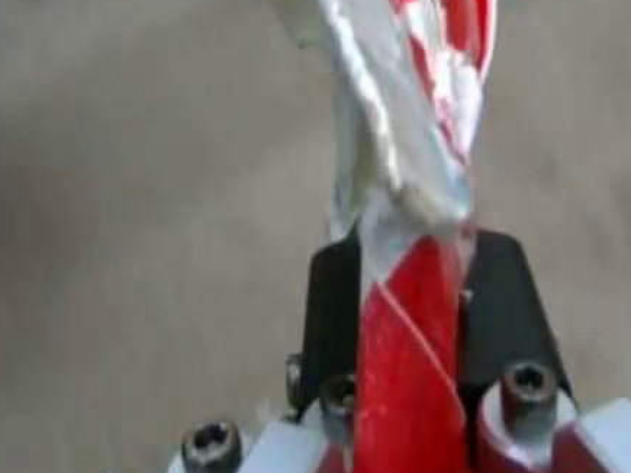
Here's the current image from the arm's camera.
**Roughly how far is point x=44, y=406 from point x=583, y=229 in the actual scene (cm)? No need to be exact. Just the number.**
33

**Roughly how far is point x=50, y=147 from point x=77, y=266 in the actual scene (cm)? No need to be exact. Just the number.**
11

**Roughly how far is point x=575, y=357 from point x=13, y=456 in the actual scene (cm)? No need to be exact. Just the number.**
30

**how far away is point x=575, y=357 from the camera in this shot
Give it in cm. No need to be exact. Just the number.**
40

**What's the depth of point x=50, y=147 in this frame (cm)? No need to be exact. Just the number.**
53

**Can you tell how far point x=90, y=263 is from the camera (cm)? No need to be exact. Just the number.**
45

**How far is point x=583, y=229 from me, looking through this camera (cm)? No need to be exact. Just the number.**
47

